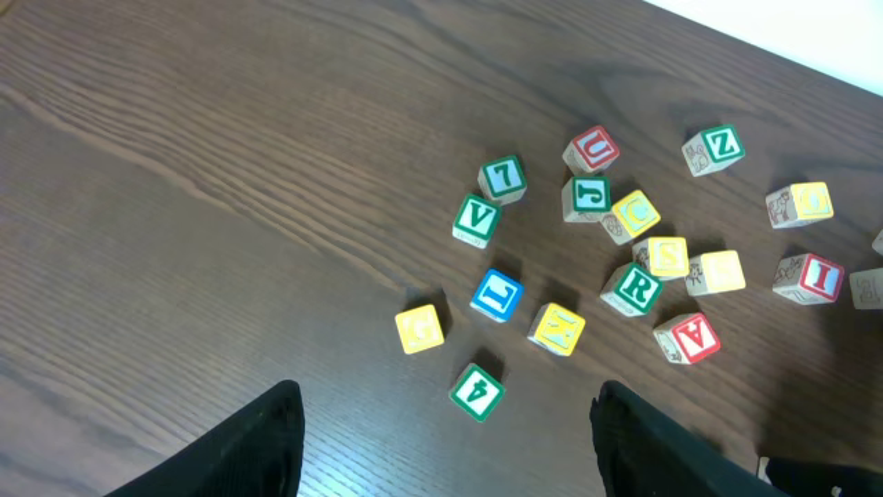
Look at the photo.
If we keep only the pixel columns to the right of the red-faced cube at (687, 338)'s center, is the yellow cube at (418, 325)'s center kept?
=> no
Looking at a see-through print of this image from the printed side, is the red-faced cube at (687, 338) to the right or left of the yellow cube at (418, 325)?
=> right
